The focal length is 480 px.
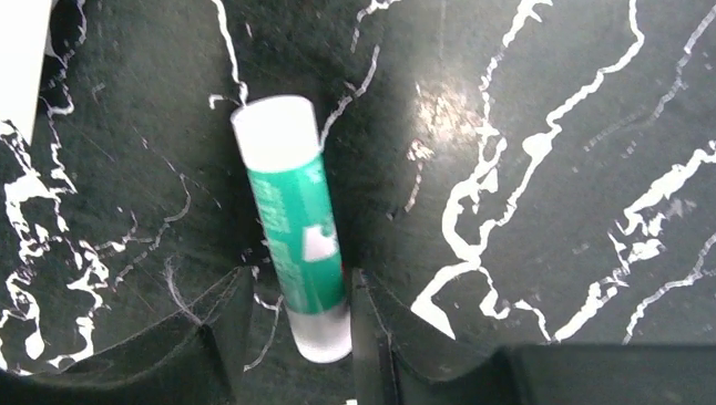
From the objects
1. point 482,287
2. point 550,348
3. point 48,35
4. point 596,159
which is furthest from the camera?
point 482,287

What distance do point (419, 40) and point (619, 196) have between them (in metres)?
0.075

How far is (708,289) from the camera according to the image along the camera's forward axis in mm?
163

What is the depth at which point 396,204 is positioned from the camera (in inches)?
5.66

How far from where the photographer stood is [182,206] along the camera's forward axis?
0.142 m

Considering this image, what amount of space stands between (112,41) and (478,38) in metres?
0.090

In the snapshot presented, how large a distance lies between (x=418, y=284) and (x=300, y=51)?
0.084 m

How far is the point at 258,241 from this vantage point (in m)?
0.150

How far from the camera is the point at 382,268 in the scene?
6.16 inches

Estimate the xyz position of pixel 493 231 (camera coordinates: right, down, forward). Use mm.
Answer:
(41, 9, 150)

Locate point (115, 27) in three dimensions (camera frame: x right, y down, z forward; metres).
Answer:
(-0.060, -0.043, 0.116)

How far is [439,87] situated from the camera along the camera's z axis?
126 mm

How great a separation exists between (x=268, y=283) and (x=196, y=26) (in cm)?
8.3

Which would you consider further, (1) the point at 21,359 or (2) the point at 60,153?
(1) the point at 21,359

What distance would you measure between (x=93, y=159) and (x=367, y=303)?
0.294 feet

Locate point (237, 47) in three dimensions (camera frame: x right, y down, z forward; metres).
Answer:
(-0.030, -0.039, 0.119)

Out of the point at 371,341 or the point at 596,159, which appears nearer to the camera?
the point at 371,341

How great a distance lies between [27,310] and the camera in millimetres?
163

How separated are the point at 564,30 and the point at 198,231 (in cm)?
11.5

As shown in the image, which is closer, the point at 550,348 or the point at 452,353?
the point at 550,348

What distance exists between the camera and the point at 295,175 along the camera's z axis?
0.118m

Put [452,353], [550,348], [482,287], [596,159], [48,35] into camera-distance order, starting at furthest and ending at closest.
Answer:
[482,287] > [596,159] > [48,35] > [452,353] > [550,348]

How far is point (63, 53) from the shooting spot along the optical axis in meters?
0.118
